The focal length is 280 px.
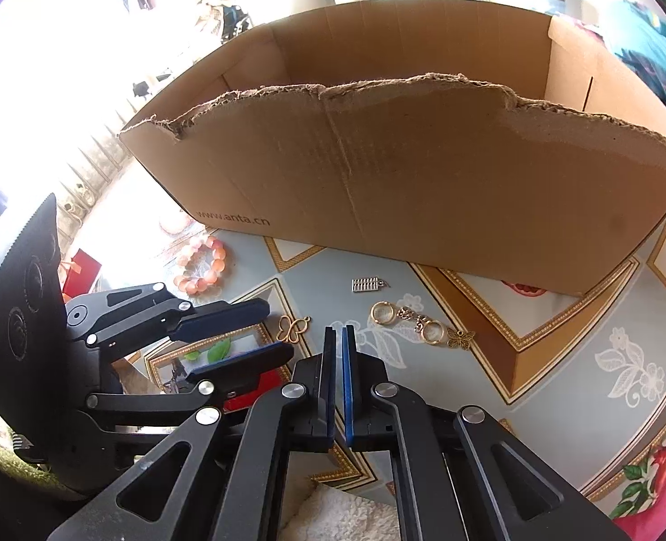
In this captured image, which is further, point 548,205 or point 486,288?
point 486,288

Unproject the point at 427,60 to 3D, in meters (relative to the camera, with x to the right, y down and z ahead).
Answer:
(0.082, -0.185, 0.181)

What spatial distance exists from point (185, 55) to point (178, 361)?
175.6cm

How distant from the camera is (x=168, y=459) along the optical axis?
1.94 inches

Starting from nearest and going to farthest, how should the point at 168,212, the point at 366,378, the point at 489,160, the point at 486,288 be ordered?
the point at 489,160
the point at 366,378
the point at 486,288
the point at 168,212

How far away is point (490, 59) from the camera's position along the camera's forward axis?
15.2cm

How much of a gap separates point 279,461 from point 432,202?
99mm

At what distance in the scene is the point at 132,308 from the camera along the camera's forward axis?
0.421 ft

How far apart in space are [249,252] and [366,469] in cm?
15.1

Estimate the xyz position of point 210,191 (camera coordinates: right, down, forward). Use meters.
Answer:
(-0.075, -0.048, 0.153)

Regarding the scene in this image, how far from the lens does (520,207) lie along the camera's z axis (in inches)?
3.11

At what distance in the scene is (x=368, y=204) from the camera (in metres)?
0.116

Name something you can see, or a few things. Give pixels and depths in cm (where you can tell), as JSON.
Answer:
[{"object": "pink bead bracelet", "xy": [202, 266]}, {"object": "silver charm", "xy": [368, 284], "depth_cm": 15.1}, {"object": "cardboard box", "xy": [422, 189], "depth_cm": 9.5}, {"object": "gold butterfly pendant", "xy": [292, 326], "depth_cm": 15.1}]

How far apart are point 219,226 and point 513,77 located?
0.279 meters

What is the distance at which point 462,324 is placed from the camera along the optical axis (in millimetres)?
127

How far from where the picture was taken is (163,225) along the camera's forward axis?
0.229m

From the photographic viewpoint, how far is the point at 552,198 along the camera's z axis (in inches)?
2.66

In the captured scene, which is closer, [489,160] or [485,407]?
[489,160]
